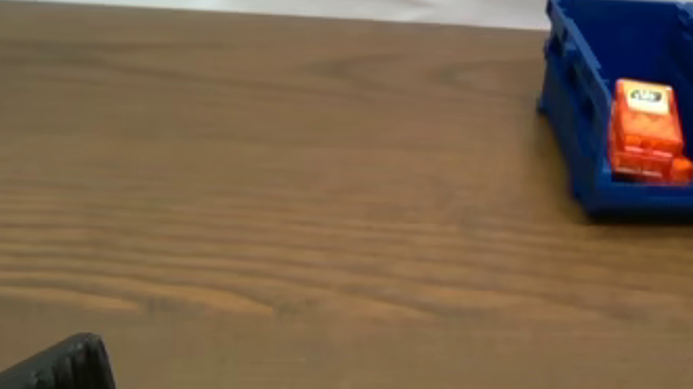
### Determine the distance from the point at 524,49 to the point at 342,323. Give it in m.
0.343

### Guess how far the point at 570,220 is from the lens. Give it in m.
0.386

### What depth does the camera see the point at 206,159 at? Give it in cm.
43.1

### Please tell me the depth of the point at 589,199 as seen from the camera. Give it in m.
0.368

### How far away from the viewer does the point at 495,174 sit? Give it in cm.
42.2

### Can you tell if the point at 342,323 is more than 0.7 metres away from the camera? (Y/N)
N.

